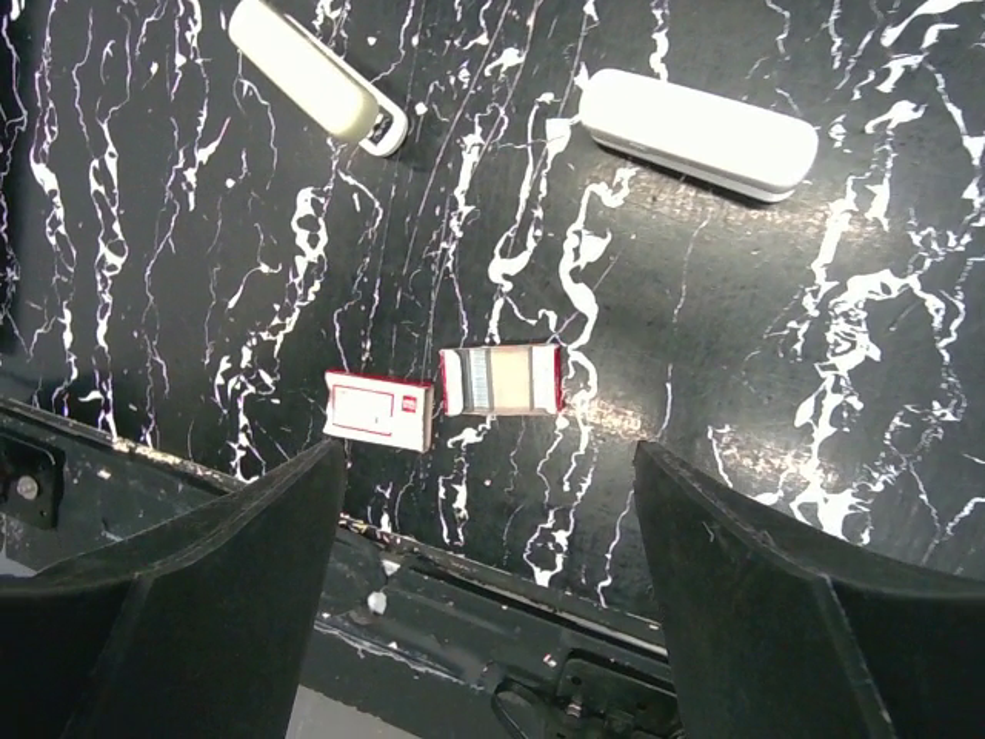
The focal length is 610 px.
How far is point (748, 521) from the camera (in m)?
0.094
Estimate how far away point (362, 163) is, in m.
0.354
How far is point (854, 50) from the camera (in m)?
0.275
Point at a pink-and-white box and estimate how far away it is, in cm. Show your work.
Position in the image: (385, 411)
Edges: (373, 442), (381, 379)
Size in pixels = √((381 − 373)² + (442 − 379)²) = 64 px
Real size ≈ 3.9 cm
Distance from the camera = focal length × real size / size in pixels = 610 × 3.9 / 64 = 37.2 cm
